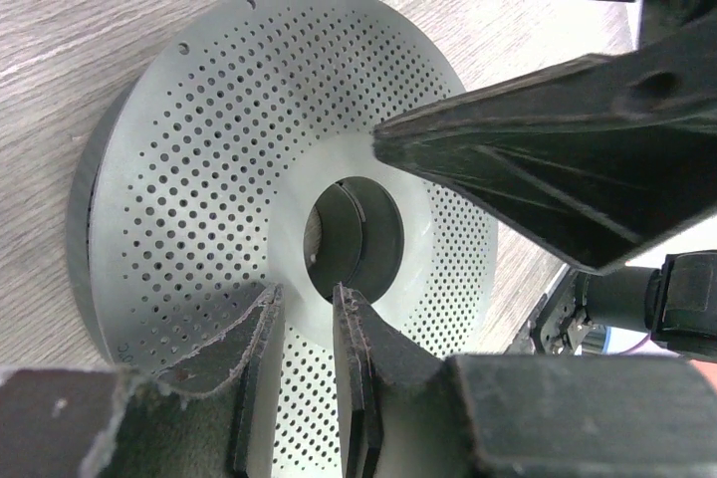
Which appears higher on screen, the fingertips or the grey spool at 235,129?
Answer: the grey spool at 235,129
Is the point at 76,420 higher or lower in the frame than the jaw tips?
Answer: lower
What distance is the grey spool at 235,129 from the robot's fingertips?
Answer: approx. 0.060 m
